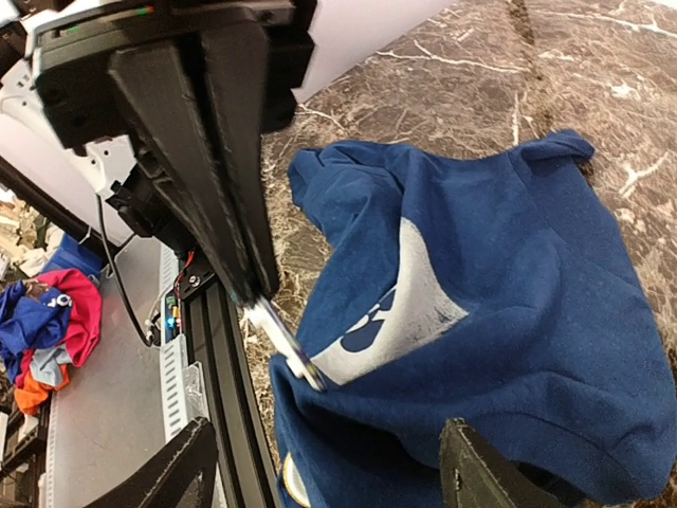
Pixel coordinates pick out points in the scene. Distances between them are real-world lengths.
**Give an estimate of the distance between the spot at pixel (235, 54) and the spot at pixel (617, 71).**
about 40.0 cm

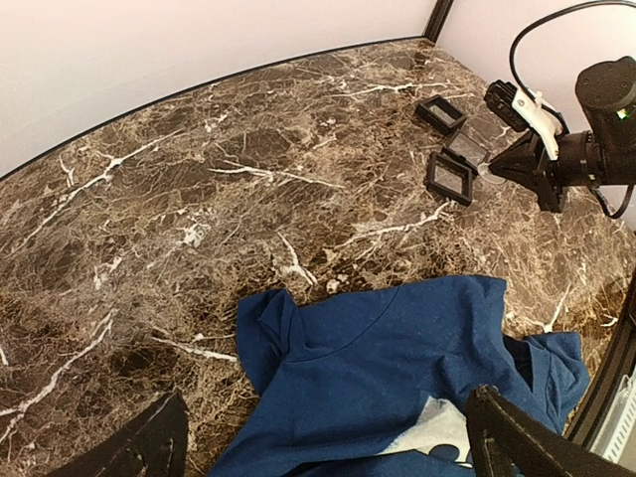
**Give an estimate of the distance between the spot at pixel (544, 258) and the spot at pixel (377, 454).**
about 37.0 cm

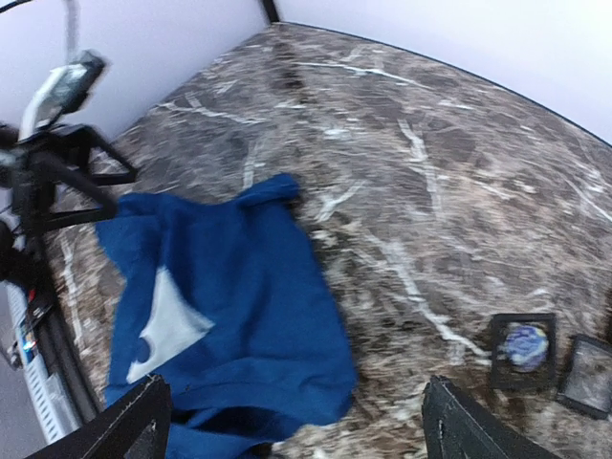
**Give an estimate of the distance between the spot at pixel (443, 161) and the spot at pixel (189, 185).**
about 34.2 cm

